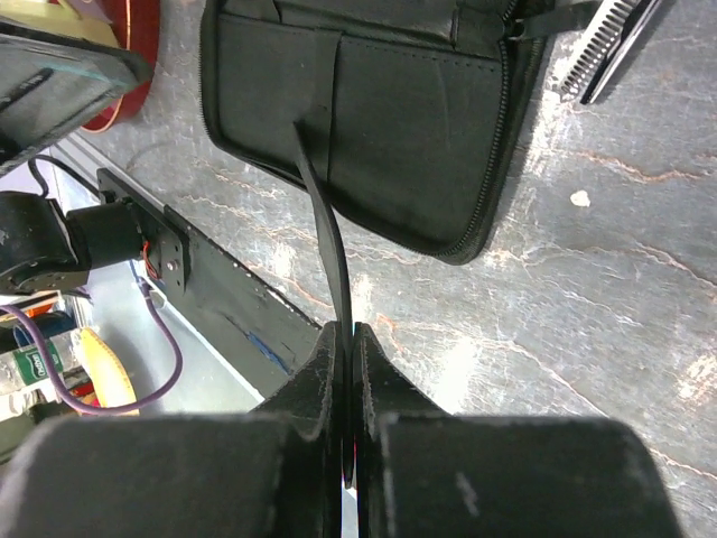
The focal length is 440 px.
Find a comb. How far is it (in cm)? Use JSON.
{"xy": [613, 30], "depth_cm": 14.5}
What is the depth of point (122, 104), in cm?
37.8
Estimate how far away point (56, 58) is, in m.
0.203
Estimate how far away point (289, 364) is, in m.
0.354
